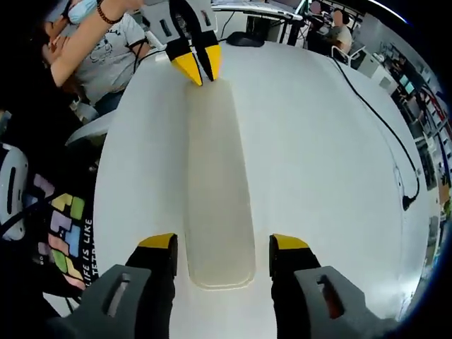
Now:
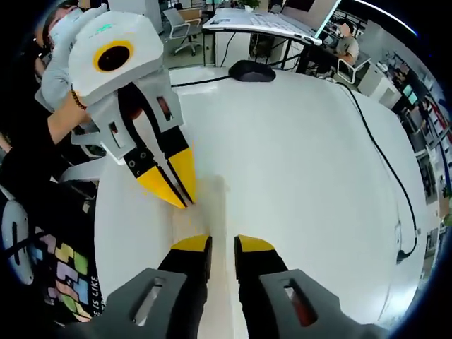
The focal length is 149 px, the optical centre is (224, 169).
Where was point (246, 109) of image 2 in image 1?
[239, 59]
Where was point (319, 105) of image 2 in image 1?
[302, 63]
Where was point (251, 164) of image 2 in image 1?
[244, 86]
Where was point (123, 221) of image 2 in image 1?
[132, 130]
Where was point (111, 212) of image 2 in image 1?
[123, 126]
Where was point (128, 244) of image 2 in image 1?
[133, 147]
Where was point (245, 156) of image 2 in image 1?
[239, 82]
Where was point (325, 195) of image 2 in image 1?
[311, 112]
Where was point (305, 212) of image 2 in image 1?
[294, 119]
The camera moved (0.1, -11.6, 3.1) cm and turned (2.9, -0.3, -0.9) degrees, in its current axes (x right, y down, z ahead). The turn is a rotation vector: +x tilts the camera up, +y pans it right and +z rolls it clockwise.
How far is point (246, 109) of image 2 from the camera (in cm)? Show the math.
Same point in image 1: (239, 59)
Lens distortion: too large to triangulate
Depth ≈ 22.9 cm
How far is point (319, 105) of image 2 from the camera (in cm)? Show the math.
Same point in image 1: (302, 63)
Lens distortion: too large to triangulate
Depth ≈ 25.0 cm
